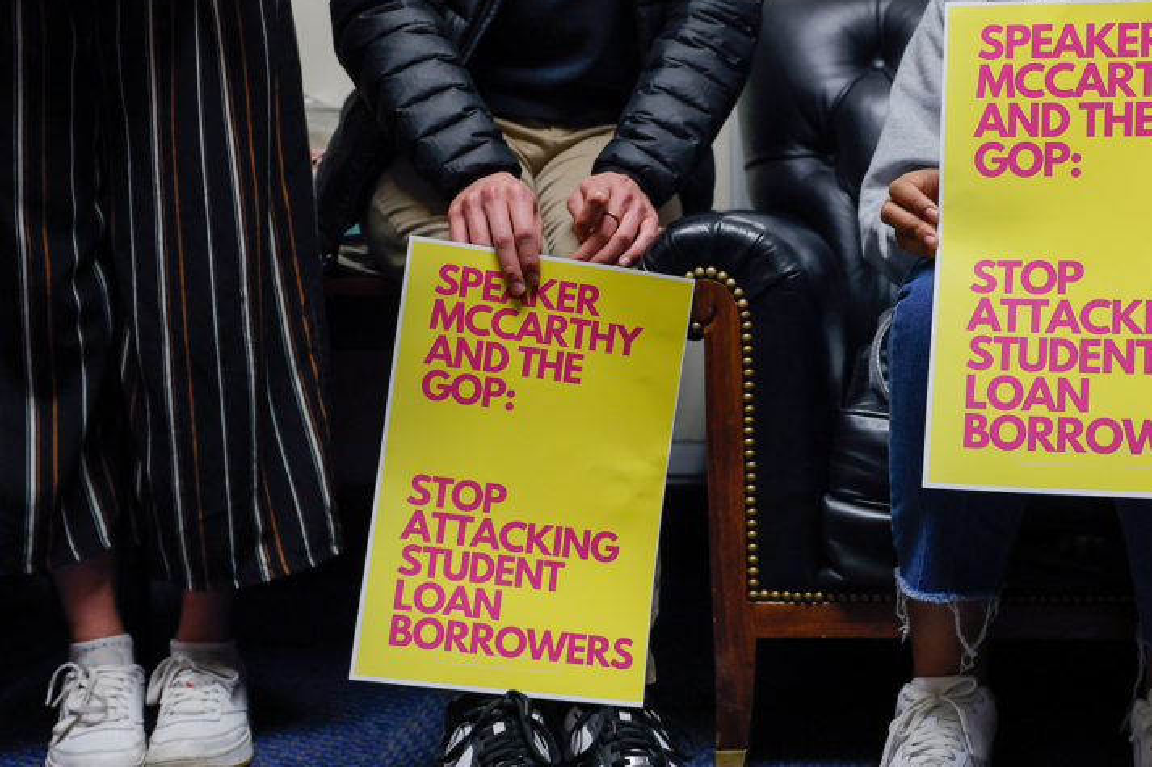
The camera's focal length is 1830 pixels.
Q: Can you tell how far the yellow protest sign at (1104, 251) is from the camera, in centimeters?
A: 154.7 centimeters
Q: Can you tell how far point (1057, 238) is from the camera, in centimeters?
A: 155.4 centimeters
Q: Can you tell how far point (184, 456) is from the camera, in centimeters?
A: 177.7 centimeters
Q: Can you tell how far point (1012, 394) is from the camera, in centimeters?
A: 155.1 centimeters
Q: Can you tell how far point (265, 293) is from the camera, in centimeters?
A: 178.4 centimeters
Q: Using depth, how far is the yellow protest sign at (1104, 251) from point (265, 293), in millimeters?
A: 813 millimeters
